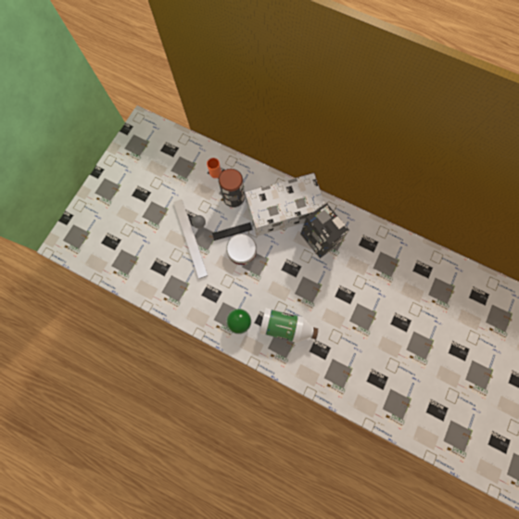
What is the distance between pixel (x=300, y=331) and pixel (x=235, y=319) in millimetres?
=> 167
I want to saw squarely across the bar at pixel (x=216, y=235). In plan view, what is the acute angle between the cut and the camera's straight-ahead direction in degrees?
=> 17
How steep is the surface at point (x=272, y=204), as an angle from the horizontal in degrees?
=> 0
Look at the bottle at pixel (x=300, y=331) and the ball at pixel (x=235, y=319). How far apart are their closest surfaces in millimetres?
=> 27
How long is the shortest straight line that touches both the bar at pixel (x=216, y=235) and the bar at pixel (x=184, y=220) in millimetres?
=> 49
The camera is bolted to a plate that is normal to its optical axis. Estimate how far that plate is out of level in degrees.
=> 13
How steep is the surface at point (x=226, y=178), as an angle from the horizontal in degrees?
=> 0
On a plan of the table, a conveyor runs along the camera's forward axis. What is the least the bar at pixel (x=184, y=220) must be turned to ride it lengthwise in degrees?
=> 19
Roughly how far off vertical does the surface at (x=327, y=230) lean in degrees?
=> 90
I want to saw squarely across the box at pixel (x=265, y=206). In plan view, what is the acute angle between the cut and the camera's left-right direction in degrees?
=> 74
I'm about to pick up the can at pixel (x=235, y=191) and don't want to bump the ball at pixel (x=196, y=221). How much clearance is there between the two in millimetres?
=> 75
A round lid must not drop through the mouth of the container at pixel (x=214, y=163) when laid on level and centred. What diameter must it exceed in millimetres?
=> 34
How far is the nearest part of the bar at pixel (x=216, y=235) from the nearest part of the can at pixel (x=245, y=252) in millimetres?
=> 9
